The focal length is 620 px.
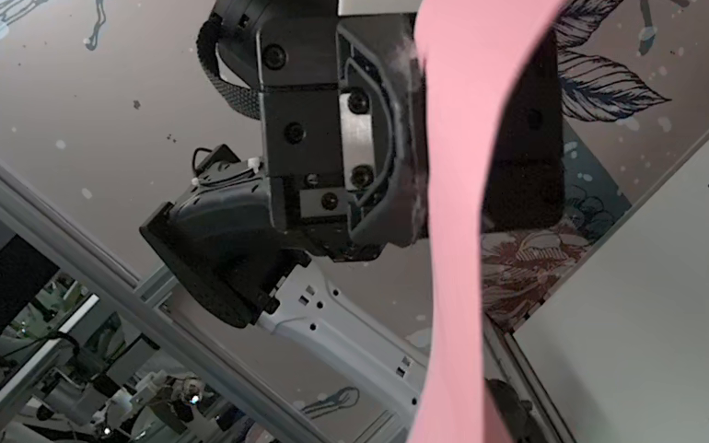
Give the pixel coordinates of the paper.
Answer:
[477, 86]

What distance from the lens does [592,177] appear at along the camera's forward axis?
2.893 ft

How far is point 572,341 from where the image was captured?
2.443 feet

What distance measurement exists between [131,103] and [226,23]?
56.6 centimetres

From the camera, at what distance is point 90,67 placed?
2.570 ft

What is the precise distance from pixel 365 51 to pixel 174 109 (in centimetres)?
67.3

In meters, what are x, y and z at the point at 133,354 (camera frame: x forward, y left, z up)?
(1.012, 0.309, -0.174)

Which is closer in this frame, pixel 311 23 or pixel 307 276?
pixel 311 23

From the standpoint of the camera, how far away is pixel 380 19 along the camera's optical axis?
0.602ft

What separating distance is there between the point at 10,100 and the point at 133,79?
0.128 metres

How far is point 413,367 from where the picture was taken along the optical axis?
55.5 centimetres

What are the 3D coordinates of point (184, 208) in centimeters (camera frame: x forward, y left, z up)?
(48.1, 11.7, 1.1)

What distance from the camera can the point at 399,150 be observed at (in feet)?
0.565

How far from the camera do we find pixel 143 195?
0.836 meters

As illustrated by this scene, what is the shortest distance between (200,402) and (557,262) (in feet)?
2.724

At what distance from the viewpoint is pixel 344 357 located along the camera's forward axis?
0.551 metres

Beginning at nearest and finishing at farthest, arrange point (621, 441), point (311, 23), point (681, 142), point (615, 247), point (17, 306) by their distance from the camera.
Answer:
point (311, 23) < point (621, 441) < point (615, 247) < point (681, 142) < point (17, 306)

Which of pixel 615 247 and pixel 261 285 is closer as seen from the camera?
pixel 261 285
